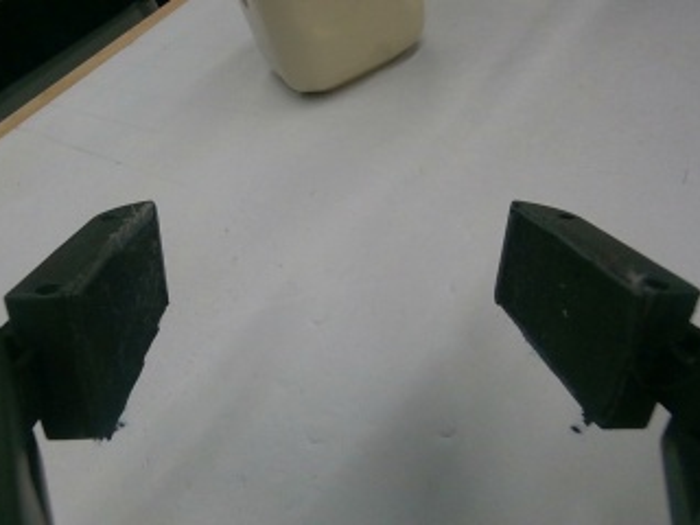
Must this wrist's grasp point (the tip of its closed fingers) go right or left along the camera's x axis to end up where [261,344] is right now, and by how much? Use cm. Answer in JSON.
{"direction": "left", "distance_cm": 2.5}

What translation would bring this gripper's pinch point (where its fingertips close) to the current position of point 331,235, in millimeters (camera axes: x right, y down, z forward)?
(-3, -6, 76)

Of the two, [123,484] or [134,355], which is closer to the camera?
[134,355]

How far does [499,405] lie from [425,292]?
0.141 ft

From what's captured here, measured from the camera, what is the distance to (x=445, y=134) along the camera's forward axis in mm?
207

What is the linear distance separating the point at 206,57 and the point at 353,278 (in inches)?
9.55

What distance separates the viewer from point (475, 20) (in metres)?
0.26

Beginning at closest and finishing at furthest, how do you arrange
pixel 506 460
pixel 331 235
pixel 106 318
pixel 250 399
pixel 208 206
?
pixel 106 318 → pixel 506 460 → pixel 250 399 → pixel 331 235 → pixel 208 206

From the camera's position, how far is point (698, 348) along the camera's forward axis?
0.251ft

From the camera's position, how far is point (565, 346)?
0.304 feet

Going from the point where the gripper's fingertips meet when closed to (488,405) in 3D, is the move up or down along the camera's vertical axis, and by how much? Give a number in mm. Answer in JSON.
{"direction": "down", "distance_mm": 42}

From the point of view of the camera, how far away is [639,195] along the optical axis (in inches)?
6.40

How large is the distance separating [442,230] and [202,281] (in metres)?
0.09

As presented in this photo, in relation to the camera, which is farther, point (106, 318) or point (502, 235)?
point (502, 235)

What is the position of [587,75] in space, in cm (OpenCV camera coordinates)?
(10.0, -7.9, 20.9)

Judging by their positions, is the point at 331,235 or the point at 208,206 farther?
the point at 208,206

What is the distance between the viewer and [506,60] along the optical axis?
0.23 metres

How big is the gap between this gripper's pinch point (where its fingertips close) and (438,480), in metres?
0.07

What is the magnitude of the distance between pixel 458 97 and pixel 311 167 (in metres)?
0.07

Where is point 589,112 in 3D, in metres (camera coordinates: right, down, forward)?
(0.093, -0.059, 0.194)

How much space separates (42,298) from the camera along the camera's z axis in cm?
6.7

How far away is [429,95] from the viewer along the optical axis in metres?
0.23

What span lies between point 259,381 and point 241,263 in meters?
0.05

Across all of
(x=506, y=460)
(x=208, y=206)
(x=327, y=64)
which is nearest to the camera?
(x=506, y=460)

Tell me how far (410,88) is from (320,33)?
1.99 inches

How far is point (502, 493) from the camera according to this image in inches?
4.53

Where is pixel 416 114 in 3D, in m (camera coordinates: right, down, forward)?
(0.030, -0.068, 0.221)
